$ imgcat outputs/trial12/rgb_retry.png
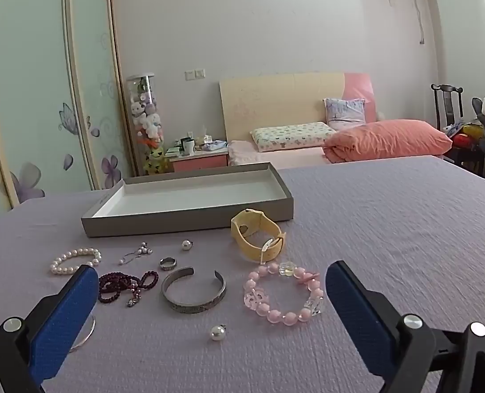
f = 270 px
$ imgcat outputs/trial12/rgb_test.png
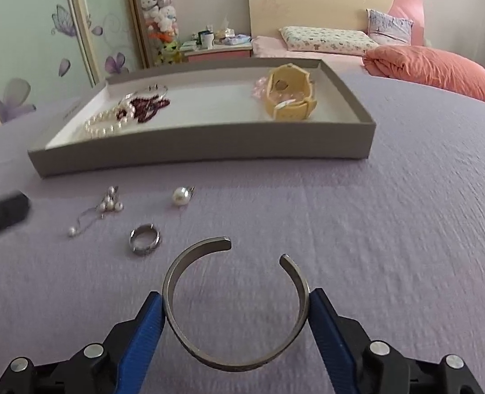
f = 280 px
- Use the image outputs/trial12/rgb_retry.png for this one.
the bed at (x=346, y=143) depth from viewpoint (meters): 1.42
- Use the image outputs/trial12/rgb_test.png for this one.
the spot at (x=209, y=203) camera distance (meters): 0.19
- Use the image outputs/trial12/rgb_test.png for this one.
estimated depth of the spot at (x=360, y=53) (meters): 1.55
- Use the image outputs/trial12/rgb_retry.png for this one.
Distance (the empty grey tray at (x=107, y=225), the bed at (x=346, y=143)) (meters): 1.34
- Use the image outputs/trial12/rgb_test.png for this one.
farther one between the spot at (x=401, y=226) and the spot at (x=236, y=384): spot at (x=401, y=226)
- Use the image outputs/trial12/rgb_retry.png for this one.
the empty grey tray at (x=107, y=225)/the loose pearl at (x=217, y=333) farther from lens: empty grey tray
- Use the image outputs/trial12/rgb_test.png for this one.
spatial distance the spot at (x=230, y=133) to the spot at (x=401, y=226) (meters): 0.14
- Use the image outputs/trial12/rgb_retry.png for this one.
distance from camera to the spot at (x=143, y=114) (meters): 2.12
